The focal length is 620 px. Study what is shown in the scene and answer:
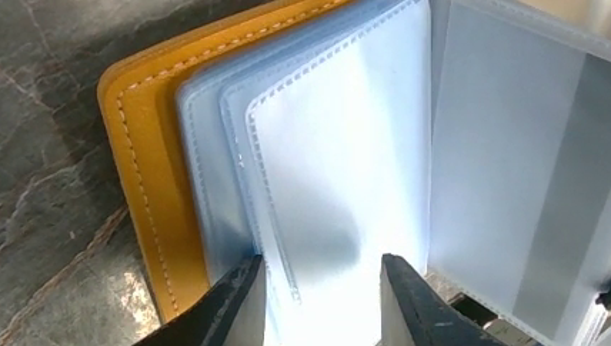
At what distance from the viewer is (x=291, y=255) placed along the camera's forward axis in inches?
5.71

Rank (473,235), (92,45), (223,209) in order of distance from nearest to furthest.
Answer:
(92,45)
(223,209)
(473,235)

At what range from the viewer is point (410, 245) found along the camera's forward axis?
0.176 metres

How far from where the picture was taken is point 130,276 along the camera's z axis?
0.135m

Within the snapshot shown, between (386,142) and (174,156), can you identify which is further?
(386,142)

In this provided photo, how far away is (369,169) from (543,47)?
0.048 metres

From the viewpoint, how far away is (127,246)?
5.13 inches

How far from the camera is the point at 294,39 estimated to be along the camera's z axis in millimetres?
122

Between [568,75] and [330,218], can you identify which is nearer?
[568,75]

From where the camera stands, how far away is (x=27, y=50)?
0.327 feet

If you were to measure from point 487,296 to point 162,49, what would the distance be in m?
0.116

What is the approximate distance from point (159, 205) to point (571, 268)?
9.6cm

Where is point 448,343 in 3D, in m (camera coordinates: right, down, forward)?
(0.021, 0.025, 0.089)

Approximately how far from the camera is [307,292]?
156 millimetres

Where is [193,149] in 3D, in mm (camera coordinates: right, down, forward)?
(-21, -4, 116)

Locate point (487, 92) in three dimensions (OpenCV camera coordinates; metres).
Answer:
(0.041, -0.018, 0.138)

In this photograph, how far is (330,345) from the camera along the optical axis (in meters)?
0.171

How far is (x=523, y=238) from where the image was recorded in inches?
5.97

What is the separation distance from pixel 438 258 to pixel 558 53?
0.262 ft

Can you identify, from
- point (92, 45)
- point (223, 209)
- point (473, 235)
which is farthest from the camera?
point (473, 235)

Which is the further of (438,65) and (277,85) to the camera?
(438,65)

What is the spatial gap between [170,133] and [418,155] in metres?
0.070

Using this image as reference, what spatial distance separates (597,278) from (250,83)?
3.59 inches
